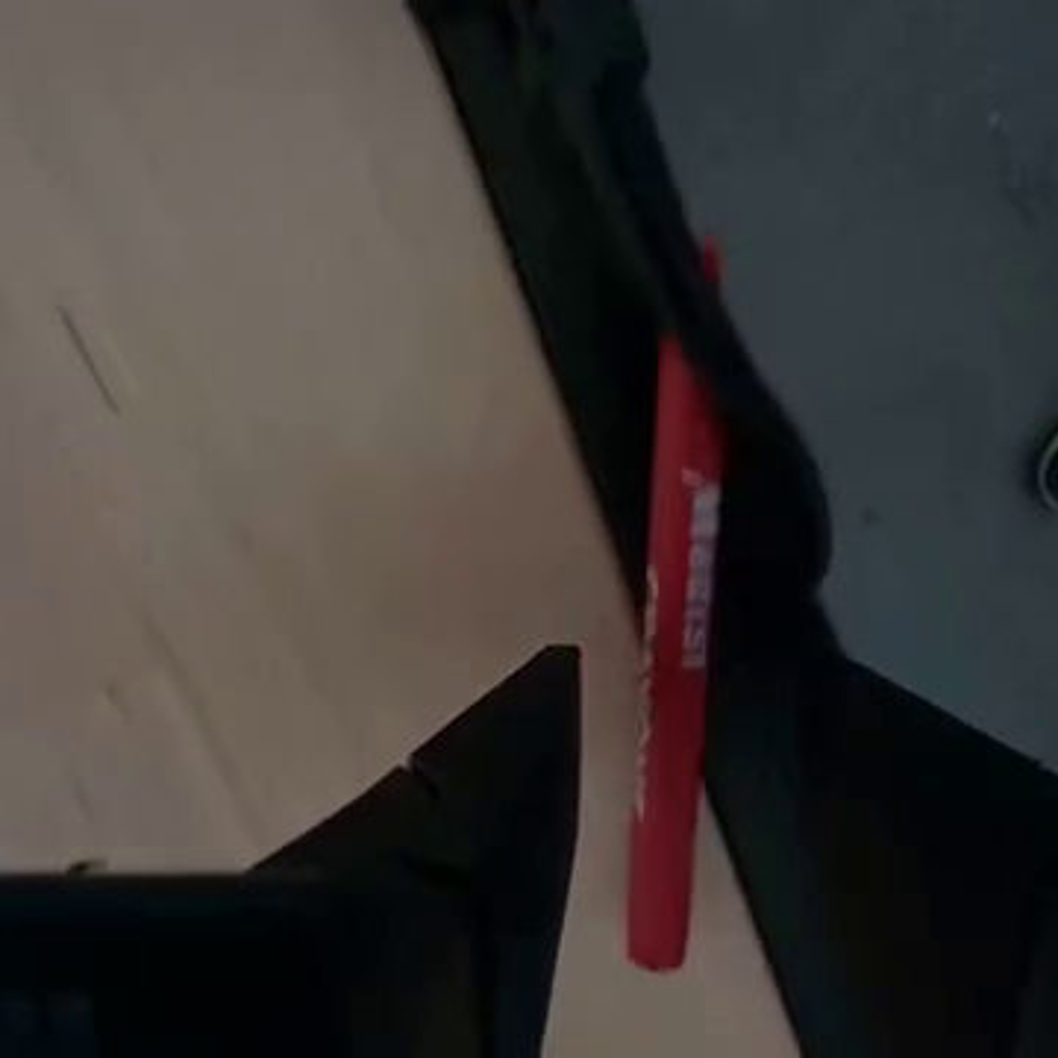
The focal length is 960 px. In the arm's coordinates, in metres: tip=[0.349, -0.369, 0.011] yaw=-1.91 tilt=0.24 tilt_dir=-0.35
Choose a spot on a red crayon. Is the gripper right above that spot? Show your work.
Red crayon: at (674, 530)
Going straight down, the gripper lands at: (698, 681)
Gap right in the picture ≈ -0.003 m
Gap up in the picture ≈ 0.019 m
Picture right, in the arm's axes = (cos(yaw), sin(yaw)) = (cos(-1.91), sin(-1.91)) = (-0.333, -0.943)
Picture up, in the arm's axes = (-sin(yaw), cos(yaw)) = (0.943, -0.333)
Move = gap right × picture right + gap up × picture up = -0.003 × (-0.333, -0.943) + 0.019 × (0.943, -0.333) = (0.019, -0.003) m
Target = tip + move = (0.349, -0.369) + (0.019, -0.003) = (0.368, -0.372) m
Length of the move = √(0.019² + (-0.003)²) = 0.019 m
Lined up (within 0.02 m)? 0.019 < 0.02, so yes
